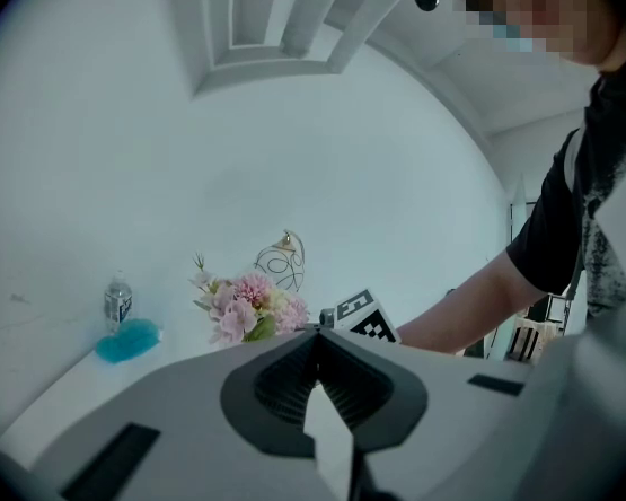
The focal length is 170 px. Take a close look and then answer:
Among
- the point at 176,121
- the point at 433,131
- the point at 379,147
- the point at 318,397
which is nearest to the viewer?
the point at 318,397

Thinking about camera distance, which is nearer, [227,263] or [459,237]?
[227,263]

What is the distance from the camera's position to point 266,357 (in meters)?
0.070

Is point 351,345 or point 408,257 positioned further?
point 408,257

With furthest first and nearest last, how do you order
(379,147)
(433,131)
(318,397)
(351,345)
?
(433,131)
(379,147)
(318,397)
(351,345)

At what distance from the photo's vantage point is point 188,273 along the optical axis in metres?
0.450

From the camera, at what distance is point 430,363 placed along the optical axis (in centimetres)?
5.5

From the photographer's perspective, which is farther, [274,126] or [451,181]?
[451,181]

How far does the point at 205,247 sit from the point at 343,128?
27.03 inches

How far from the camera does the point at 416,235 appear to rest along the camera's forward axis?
0.765 m

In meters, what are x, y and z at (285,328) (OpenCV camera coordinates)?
(-0.029, 0.085, 0.173)

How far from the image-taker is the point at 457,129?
3.126 ft

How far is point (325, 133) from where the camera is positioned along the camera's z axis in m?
0.580

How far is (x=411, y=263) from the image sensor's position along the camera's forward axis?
760mm

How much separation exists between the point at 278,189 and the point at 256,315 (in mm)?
463

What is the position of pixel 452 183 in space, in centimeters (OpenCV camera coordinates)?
(92.8, -44.0, 89.1)

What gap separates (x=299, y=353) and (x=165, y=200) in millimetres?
597

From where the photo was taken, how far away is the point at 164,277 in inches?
16.31

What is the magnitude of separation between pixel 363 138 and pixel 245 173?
0.520 m

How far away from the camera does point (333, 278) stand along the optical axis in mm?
618

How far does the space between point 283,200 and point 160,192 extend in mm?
400

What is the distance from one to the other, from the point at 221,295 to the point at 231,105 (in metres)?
0.664

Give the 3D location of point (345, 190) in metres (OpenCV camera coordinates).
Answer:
(0.125, -0.230, 0.619)
